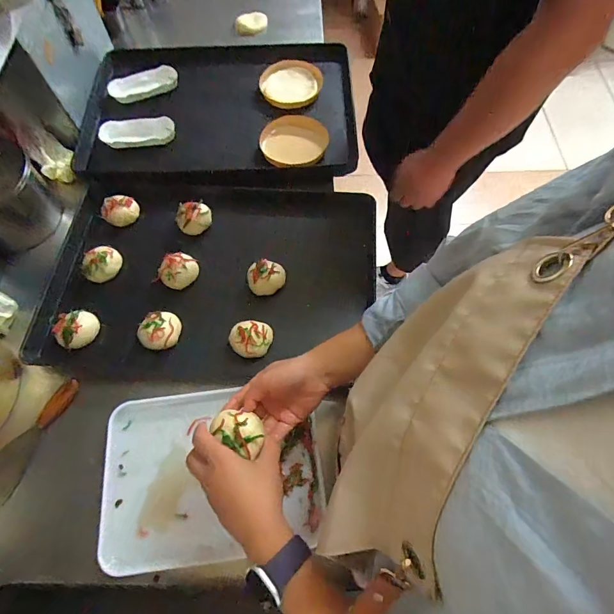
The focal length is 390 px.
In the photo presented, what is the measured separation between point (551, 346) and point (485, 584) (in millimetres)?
120

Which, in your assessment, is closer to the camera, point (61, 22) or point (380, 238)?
point (61, 22)

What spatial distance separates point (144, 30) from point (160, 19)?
6.0 centimetres

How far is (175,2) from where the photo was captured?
116.8cm

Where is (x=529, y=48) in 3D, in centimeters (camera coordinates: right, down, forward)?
(28.6, -33.3, 49.9)

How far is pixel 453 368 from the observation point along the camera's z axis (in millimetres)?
233

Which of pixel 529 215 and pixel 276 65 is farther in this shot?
pixel 276 65

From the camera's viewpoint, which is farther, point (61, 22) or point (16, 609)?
point (61, 22)

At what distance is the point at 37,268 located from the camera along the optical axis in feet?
2.641

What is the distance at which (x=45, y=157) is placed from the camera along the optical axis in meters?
0.844

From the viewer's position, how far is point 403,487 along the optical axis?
0.247 metres

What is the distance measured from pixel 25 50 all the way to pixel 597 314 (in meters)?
0.956

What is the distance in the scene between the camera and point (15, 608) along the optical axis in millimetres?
497

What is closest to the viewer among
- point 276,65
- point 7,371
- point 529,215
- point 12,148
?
point 529,215

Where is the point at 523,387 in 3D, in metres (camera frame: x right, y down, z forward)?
(0.114, 0.042, 0.204)

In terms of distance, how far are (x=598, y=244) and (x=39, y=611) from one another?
0.731 metres

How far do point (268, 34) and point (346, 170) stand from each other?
0.594 meters

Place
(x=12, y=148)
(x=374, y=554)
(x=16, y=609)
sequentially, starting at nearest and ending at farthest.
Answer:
1. (x=374, y=554)
2. (x=16, y=609)
3. (x=12, y=148)

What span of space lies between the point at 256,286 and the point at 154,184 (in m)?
0.312

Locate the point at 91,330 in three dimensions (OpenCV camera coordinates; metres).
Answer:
(-0.373, 0.041, 0.672)

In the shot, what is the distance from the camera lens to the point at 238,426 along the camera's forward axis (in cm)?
46.3

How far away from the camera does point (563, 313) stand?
0.202 m

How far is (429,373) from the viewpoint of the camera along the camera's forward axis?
246mm
